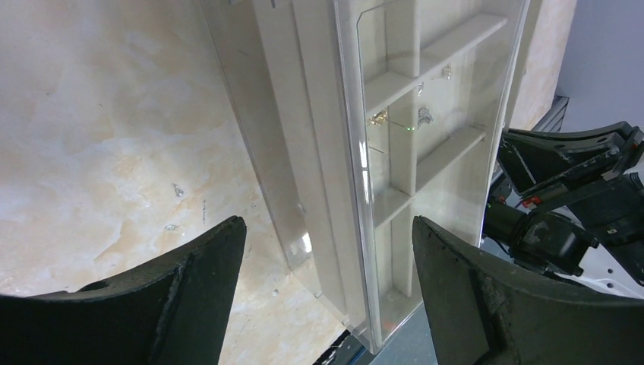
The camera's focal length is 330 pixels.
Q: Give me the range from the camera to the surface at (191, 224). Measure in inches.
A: 8.4 in
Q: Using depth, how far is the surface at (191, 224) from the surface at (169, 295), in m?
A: 0.143 m
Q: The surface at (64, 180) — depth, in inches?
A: 6.2 in
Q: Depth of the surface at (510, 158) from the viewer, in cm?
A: 34.9 cm
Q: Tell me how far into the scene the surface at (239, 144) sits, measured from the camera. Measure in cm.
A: 21.3 cm
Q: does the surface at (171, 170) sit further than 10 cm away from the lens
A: yes
